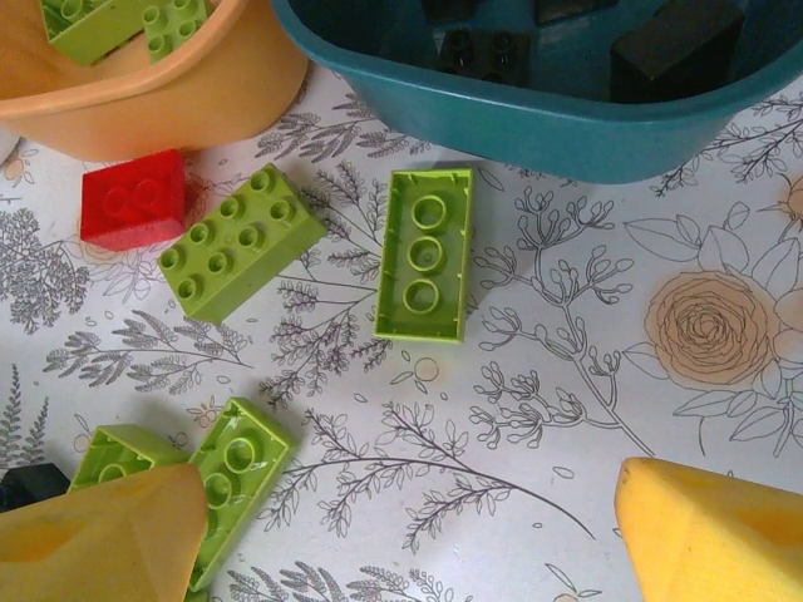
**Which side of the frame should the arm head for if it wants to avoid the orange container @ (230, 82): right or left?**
right

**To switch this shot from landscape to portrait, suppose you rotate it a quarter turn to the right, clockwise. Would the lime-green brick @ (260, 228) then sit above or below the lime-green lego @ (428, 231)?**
above

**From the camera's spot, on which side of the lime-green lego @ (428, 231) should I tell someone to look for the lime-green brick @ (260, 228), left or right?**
left

